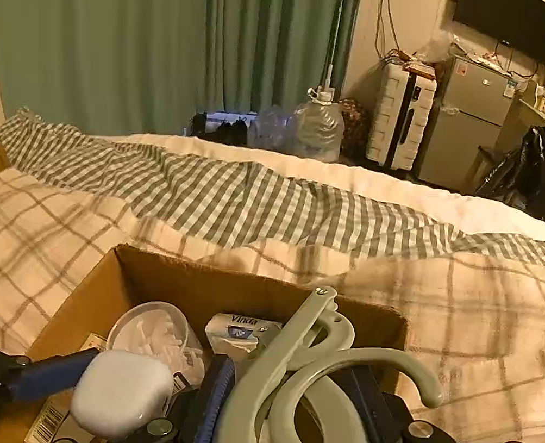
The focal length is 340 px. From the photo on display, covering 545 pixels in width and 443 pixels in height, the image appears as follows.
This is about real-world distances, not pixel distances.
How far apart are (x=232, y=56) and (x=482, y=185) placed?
1740 mm

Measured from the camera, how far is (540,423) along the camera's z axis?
5.90 inches

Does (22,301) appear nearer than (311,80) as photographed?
Yes

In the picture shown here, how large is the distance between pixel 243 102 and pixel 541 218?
1.960m

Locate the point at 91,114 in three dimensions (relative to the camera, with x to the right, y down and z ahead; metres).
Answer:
(-0.711, -0.450, 1.145)

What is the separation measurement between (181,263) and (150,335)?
0.174 feet

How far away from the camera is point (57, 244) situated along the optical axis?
307mm

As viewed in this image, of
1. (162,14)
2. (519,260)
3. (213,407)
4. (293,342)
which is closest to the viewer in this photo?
(213,407)

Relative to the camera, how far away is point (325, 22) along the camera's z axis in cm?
185.8

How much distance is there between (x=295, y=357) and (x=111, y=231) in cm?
29.4

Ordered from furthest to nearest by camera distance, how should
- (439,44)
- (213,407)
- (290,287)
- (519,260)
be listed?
(439,44), (519,260), (290,287), (213,407)

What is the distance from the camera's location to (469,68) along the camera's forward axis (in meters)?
1.425

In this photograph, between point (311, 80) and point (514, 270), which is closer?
point (514, 270)

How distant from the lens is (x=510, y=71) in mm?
1601

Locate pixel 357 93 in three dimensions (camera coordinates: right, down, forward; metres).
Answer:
(0.542, -0.862, 2.048)

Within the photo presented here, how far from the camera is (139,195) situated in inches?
15.71

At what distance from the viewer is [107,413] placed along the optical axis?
0.114 meters

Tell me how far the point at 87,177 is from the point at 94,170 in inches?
0.79

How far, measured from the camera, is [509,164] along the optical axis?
1061mm

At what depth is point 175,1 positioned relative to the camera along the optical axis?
4.861ft

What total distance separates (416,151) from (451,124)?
26.4cm

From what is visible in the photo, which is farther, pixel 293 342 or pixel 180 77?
pixel 180 77

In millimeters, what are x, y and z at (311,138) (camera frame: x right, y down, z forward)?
(186, -413, 1623)
